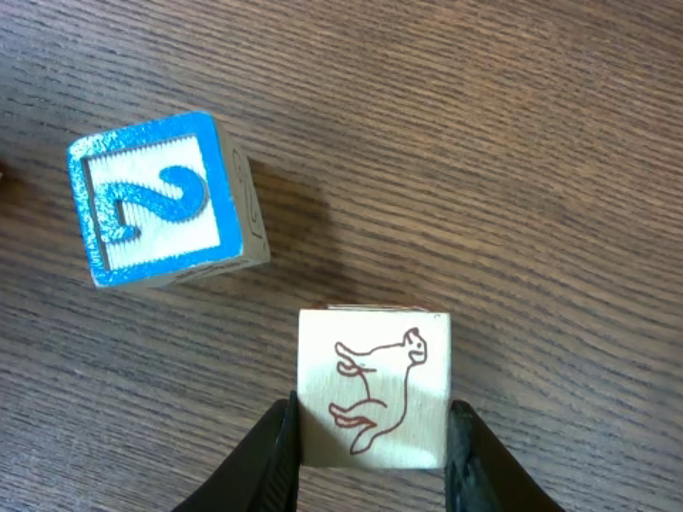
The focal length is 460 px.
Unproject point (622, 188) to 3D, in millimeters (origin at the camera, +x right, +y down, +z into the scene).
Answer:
(76, -18, 118)

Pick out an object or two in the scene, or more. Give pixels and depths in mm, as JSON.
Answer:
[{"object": "blue cube", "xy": [157, 199], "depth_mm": 90}, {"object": "animal cube", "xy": [372, 361], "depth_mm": 88}]

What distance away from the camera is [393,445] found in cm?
8.7

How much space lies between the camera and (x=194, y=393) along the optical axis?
0.118 meters

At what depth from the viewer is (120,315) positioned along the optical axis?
0.393 feet

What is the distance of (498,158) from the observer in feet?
0.393

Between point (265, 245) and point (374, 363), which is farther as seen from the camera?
point (265, 245)

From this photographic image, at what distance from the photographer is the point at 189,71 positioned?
0.123m

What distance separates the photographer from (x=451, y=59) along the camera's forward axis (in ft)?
0.399

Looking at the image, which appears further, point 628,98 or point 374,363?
point 628,98

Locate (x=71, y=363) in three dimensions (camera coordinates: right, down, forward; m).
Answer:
(-0.067, 0.027, 0.119)

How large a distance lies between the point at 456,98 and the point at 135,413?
0.378ft

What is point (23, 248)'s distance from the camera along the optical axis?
121 mm

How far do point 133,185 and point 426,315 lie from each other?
0.061 m

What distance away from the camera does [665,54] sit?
12.0cm

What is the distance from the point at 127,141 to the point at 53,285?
0.052 meters

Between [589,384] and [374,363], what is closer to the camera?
[374,363]

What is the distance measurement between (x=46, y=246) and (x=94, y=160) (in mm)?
43
